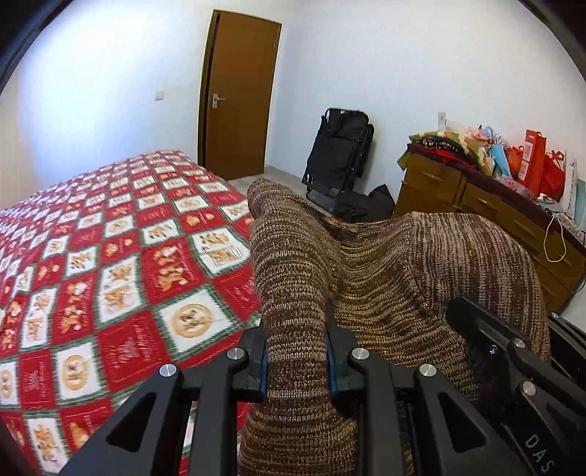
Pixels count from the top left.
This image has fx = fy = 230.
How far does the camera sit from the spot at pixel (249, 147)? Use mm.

2443 mm

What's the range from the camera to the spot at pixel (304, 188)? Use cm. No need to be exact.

233 cm

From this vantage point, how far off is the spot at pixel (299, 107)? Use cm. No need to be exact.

207 cm

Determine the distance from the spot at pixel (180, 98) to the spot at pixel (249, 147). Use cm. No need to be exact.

104 cm

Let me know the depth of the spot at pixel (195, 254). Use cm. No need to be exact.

36 cm

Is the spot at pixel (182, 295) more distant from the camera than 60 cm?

no

